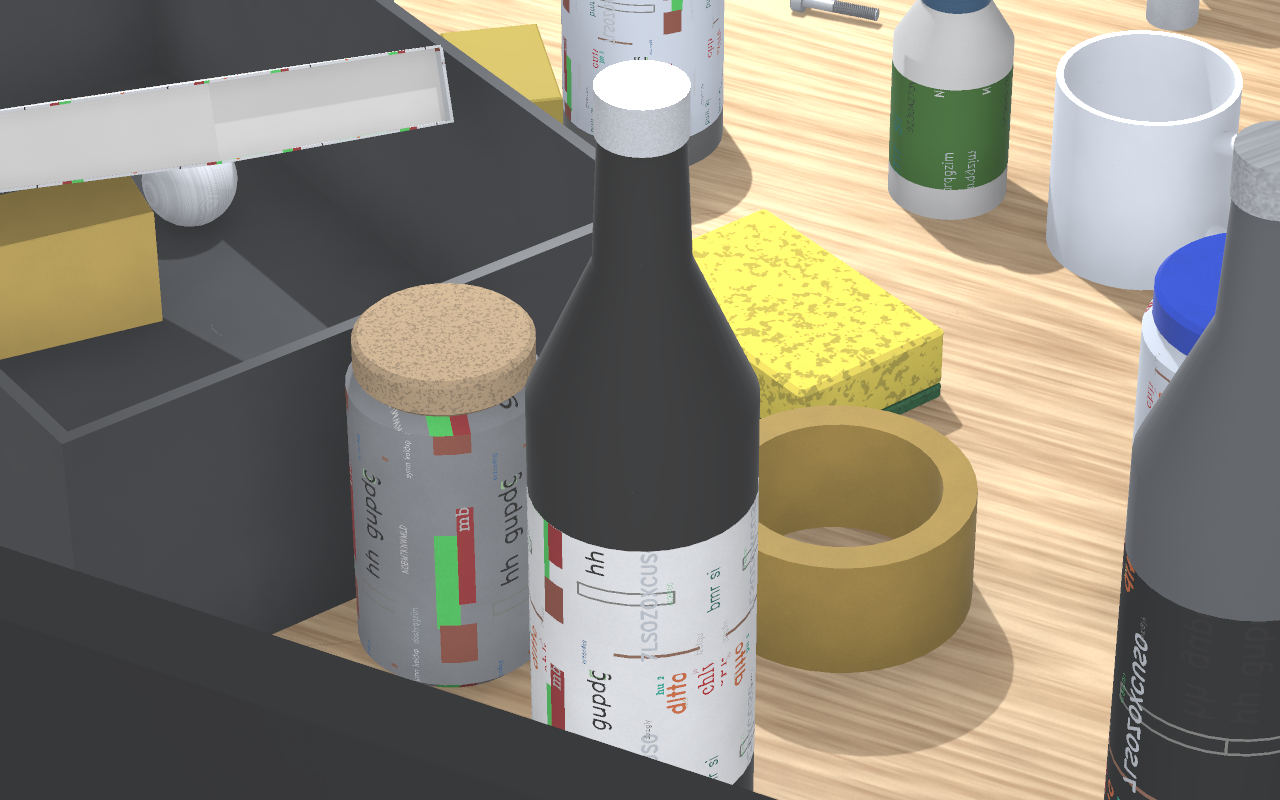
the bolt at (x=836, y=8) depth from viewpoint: 1.92 metres.
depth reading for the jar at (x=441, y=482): 1.47 metres.
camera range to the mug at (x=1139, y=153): 1.71 metres.
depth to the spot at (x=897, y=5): 1.94 metres.
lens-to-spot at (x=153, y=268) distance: 1.71 metres.
